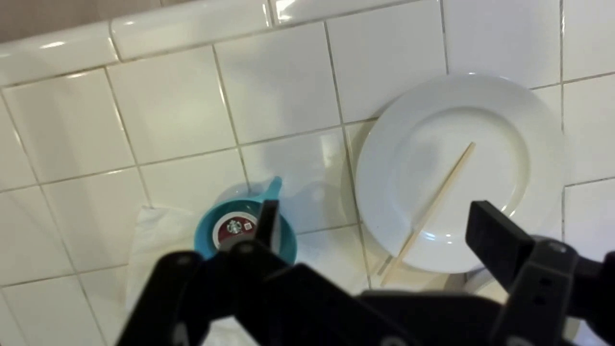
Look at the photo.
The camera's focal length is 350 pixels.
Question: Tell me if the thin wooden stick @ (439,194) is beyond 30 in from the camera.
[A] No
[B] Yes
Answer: [A]

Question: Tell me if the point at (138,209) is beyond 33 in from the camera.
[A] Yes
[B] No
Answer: [B]

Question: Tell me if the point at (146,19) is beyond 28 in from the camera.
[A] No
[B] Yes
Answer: [A]

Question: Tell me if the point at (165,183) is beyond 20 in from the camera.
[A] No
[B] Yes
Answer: [A]

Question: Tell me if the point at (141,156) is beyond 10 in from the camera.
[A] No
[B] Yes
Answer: [B]

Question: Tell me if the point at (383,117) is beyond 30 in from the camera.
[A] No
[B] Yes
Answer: [A]

